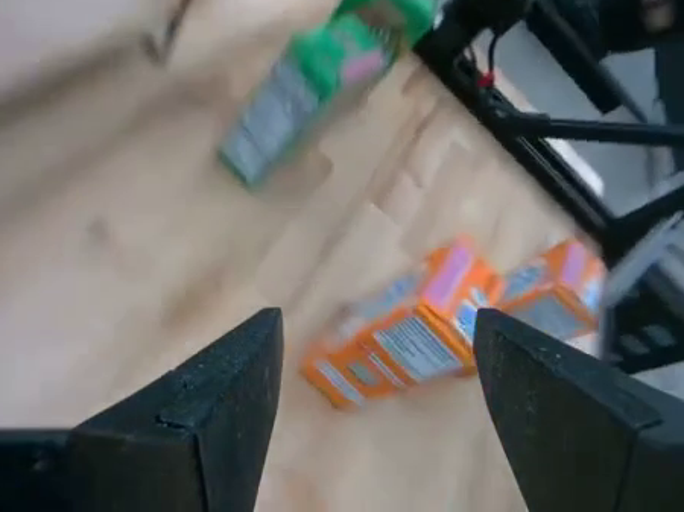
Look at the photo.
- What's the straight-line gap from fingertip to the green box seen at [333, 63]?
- About 22.2 centimeters.
